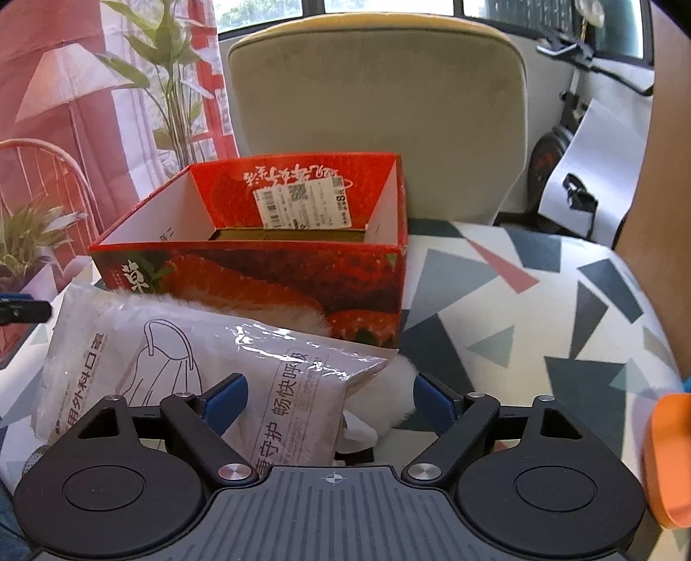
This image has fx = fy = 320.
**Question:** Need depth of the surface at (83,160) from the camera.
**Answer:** 43.7 centimeters.

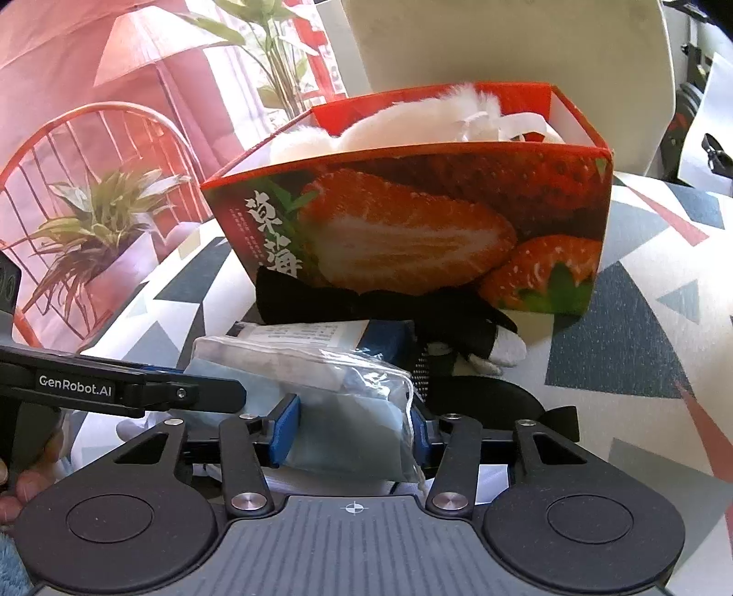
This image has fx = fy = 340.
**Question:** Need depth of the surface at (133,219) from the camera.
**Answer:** 45.7 centimeters.

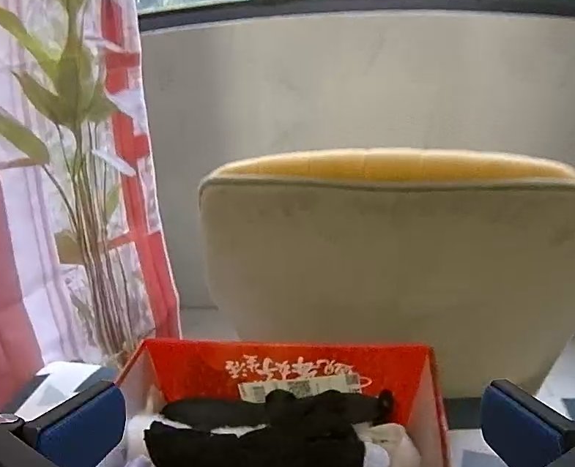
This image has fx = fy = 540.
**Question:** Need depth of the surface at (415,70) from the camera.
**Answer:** 166.2 centimeters.

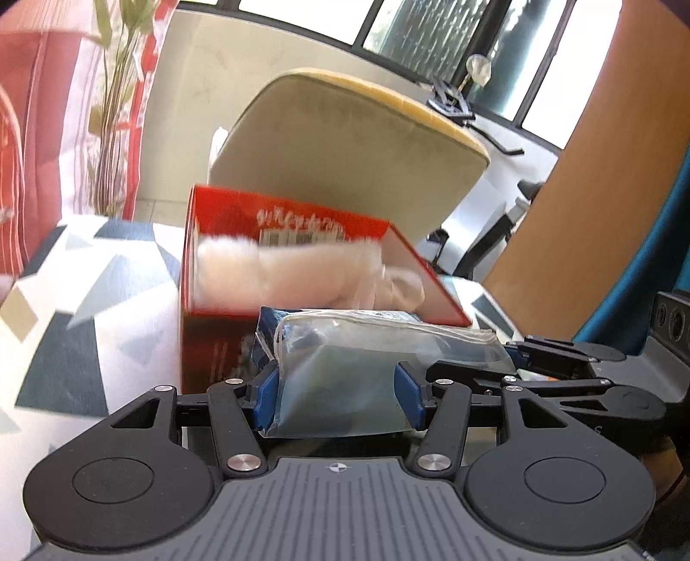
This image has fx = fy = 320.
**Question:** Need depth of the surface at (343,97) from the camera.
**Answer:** 36.7 centimeters.

